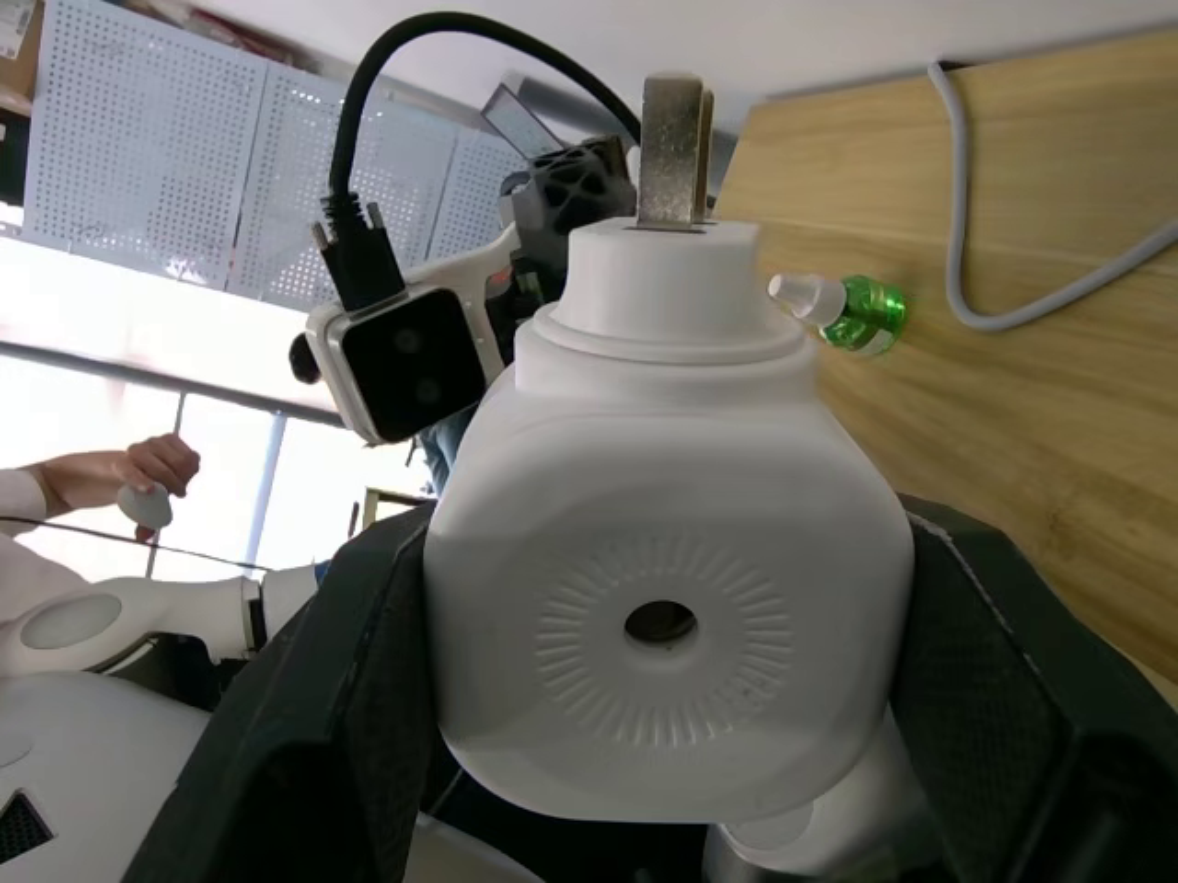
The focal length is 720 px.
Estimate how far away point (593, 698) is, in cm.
8.6
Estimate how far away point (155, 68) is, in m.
1.16
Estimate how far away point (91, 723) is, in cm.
25.5
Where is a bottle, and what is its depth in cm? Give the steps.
Location: (856, 313)
Edge pixels: (825, 339), (845, 278)
Size in pixels = √((845 - 825)² + (339 - 278)²) = 64 px
True size ≈ 3.7 cm
Distance from the camera = focal length × true size / size in pixels = 720 × 3.7 / 64 = 41.6 cm
